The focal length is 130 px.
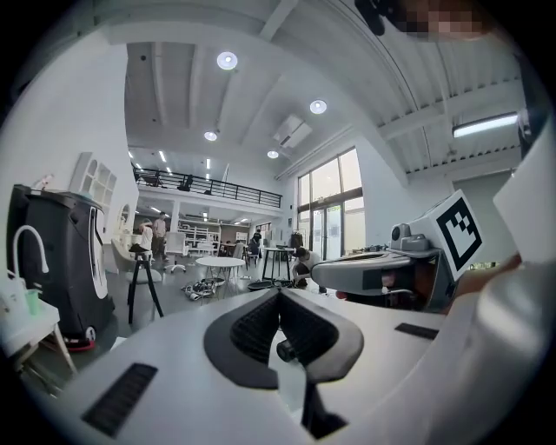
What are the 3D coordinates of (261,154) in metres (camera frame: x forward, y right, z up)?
(5.358, -0.635, 3.171)

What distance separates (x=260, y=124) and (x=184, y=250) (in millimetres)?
4602

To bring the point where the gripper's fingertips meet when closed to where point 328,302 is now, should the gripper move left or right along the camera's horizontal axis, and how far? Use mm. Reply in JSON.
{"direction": "right", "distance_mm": 26}

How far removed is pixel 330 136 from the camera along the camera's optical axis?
3.731 metres

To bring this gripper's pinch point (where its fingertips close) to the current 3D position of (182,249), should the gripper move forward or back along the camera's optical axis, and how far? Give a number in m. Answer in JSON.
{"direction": "forward", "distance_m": 2.357}

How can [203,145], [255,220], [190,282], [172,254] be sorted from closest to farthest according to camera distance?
[190,282] < [172,254] < [203,145] < [255,220]

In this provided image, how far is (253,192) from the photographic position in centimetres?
578.6

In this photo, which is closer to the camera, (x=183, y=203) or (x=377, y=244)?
(x=377, y=244)

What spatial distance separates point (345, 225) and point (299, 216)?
230.1 centimetres

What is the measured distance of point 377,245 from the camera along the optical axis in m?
2.739

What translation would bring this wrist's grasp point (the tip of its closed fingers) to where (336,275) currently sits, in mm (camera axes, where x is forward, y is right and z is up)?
(3, 49, 7)

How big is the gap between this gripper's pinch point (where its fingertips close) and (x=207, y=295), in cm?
201.9

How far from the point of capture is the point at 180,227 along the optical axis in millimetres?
4656

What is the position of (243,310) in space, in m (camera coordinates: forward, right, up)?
(0.069, -0.019, -0.050)

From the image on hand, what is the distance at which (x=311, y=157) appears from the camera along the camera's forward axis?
4832 mm

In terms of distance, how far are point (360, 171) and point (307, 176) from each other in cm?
262.4

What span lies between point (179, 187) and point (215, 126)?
2.679 m

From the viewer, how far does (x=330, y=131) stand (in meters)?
3.719

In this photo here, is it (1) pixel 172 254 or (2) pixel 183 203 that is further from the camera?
(2) pixel 183 203

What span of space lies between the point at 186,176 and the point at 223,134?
2.260 m

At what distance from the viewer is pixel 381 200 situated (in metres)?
2.725

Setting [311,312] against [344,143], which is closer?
[311,312]

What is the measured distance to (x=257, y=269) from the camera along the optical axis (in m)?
3.497

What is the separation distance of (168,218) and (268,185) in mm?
4592

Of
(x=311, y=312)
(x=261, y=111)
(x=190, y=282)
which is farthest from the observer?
(x=261, y=111)

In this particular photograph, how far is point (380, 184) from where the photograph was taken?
8.990 ft

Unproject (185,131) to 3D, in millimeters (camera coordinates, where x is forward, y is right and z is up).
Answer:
(3721, -3402, 3549)
